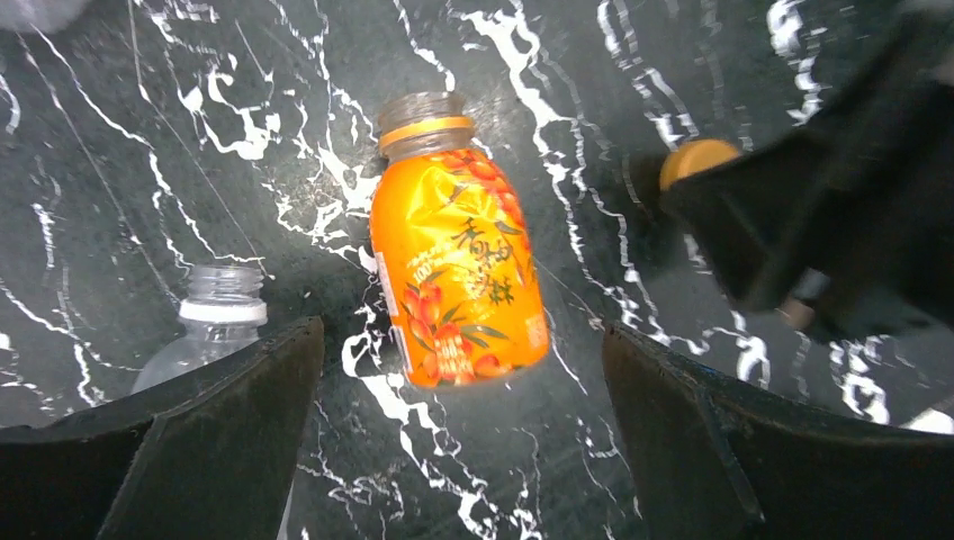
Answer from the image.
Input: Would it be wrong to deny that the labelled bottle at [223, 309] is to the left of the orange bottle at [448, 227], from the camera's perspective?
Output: yes
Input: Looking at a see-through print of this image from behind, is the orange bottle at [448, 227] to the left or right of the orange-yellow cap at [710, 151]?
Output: right
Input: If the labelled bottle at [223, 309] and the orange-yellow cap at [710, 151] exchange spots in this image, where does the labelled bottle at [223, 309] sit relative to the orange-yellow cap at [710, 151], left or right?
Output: right
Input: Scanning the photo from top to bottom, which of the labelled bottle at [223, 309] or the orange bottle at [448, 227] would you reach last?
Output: the labelled bottle
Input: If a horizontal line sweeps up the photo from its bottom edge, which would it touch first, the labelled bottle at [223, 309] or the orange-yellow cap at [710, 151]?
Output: the labelled bottle
